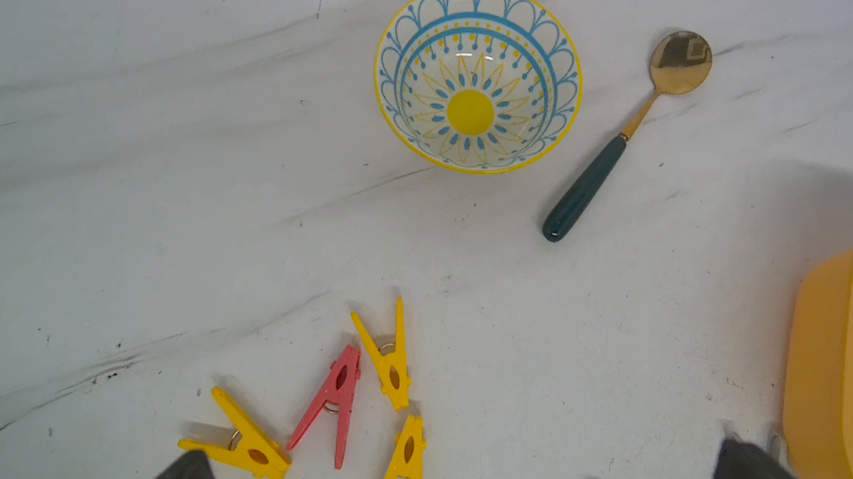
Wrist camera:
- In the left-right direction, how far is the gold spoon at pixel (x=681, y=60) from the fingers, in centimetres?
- right 16.2 cm
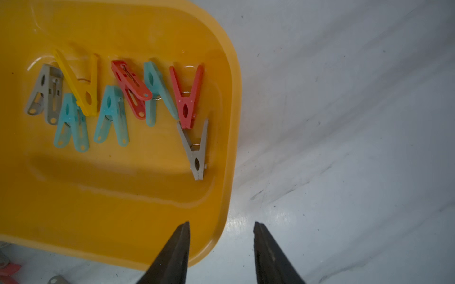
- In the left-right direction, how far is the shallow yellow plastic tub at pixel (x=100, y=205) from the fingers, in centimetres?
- left 12.5 cm
